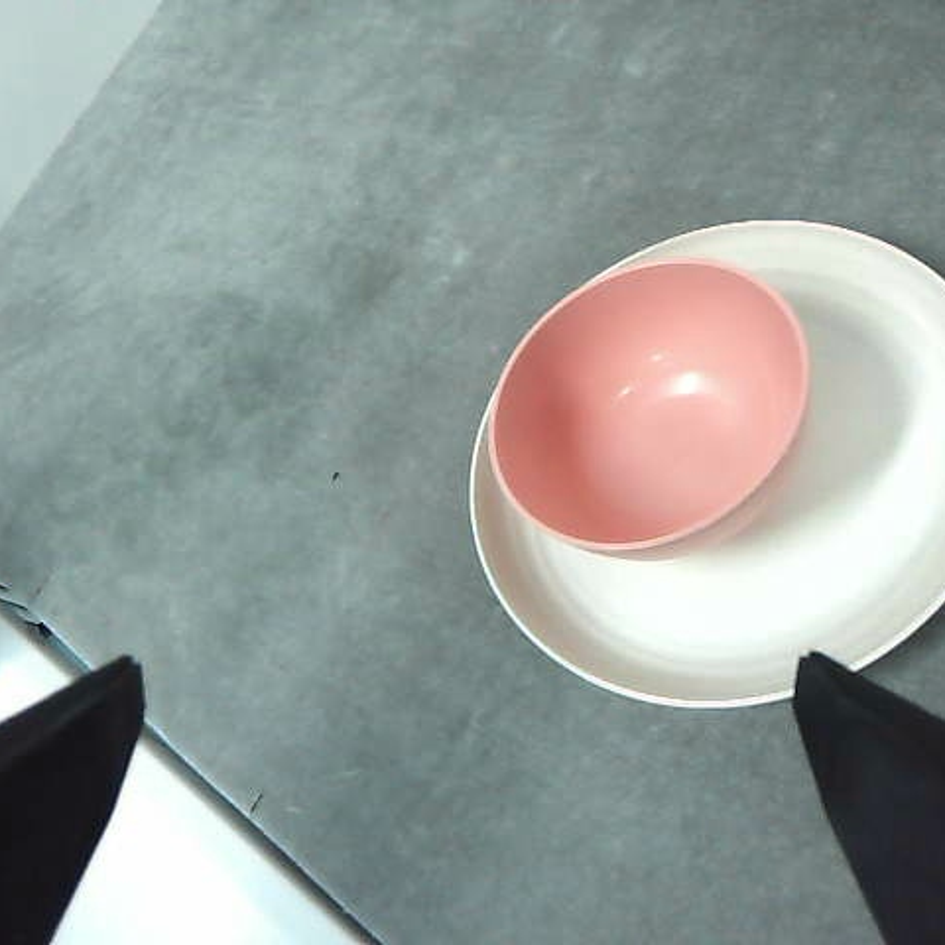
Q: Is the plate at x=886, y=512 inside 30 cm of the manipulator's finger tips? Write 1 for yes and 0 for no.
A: 1
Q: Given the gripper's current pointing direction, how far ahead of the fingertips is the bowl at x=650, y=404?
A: Around 26.4 cm
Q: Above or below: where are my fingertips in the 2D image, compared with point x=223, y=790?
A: Above
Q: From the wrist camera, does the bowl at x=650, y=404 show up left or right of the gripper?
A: Right
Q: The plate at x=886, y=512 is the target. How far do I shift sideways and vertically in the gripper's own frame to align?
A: 14.9 cm right / 5.8 cm down
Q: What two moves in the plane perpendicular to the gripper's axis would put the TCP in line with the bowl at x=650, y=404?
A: 7.8 cm right / 4.0 cm down
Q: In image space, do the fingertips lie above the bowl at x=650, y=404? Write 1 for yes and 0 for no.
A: 0
